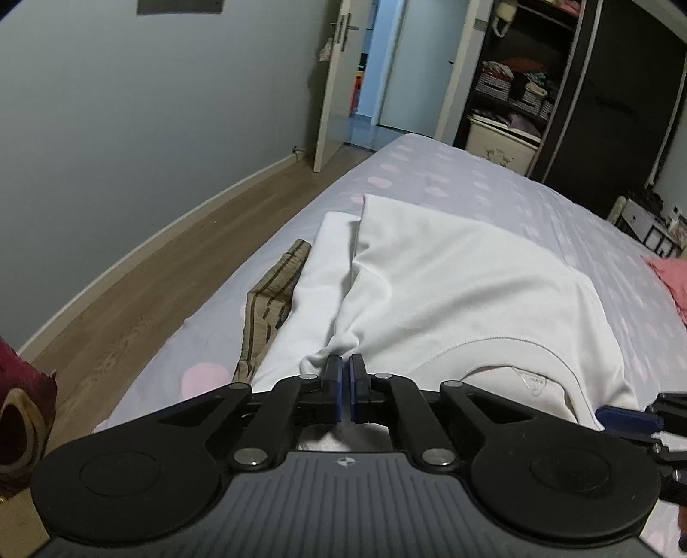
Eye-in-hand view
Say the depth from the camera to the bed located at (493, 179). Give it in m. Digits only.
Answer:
1.23
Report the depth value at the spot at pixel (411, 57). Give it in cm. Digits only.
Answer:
284
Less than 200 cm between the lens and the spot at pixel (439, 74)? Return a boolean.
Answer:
false
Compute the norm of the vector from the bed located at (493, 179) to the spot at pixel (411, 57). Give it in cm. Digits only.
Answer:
263
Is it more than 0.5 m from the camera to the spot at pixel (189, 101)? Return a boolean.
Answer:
true
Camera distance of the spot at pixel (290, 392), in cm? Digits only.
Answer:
9
